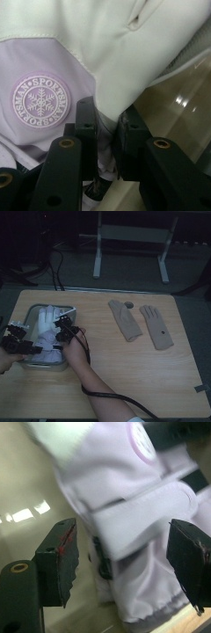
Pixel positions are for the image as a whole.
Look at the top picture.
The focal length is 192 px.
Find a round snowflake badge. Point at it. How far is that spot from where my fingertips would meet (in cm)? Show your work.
Where the fingertips would meet: pixel (99, 116), depth ≈ 11.2 cm
Round snowflake badge: pixel (40, 101), depth ≈ 8.1 cm
Ahead = object depth − fingertip depth = 8.1 − 11.2 = -3.1 cm
Right of the fingertips ≈ -2.7 cm
Down from the fingertips ≈ -0.8 cm
Total distance = √(ahead² + right² + down²) = √((-3.1)² + (-2.7)² + (-0.8)²) = 4.2 cm
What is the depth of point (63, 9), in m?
0.082
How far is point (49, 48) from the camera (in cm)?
8.2
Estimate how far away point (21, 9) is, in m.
0.081
